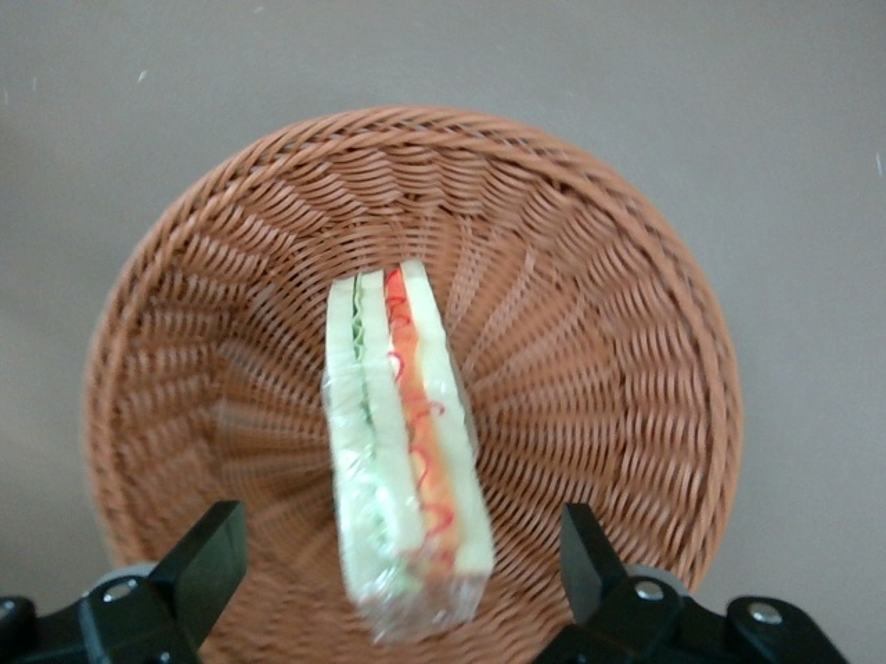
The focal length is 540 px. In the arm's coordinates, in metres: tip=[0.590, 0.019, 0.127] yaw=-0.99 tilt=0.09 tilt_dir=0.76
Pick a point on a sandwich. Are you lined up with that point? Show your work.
Sandwich: at (403, 443)
Going straight down, the gripper lands at: (410, 495)
Error right in the image ≈ -0.004 m
Error up in the image ≈ 0.014 m
Image right, in the arm's axes = (cos(yaw), sin(yaw)) = (cos(-0.99), sin(-0.99)) = (0.549, -0.836)
Image up, in the arm's axes = (-sin(yaw), cos(yaw)) = (0.836, 0.549)
Move = error right × image right + error up × image up = -0.004 × (0.549, -0.836) + 0.014 × (0.836, 0.549) = (0.010, 0.011) m
New position = tip + move = (0.590, 0.019) + (0.010, 0.011) = (0.600, 0.030) m
Distance to move = √(0.010² + 0.011²) = 0.015 m
Lined up (within 0.02 m)? 0.015 < 0.02, so yes
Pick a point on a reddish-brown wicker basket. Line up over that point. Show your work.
Reddish-brown wicker basket: at (597, 346)
Going straight down, the gripper lands at: (410, 495)
Error right in the image ≈ 0.088 m
Error up in the image ≈ 0.039 m
Image right, in the arm's axes = (cos(yaw), sin(yaw)) = (cos(-0.99), sin(-0.99)) = (0.549, -0.836)
Image up, in the arm's axes = (-sin(yaw), cos(yaw)) = (0.836, 0.549)
Move = error right × image right + error up × image up = 0.088 × (0.549, -0.836) + 0.039 × (0.836, 0.549) = (0.081, -0.052) m
New position = tip + move = (0.590, 0.019) + (0.081, -0.052) = (0.671, -0.033) m
Distance to move = √(0.081² + (-0.052)²) = 0.096 m
Lined up before moving (within 0.02 m)? 0.096 ≥ 0.02, so no
